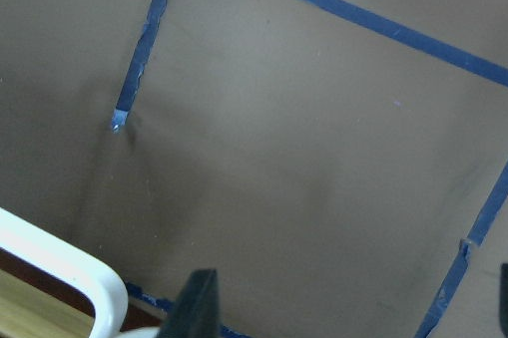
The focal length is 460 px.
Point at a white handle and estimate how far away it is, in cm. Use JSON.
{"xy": [36, 246], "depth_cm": 17.8}
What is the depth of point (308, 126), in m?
0.293
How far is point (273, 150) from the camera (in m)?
0.298
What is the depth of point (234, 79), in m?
0.293
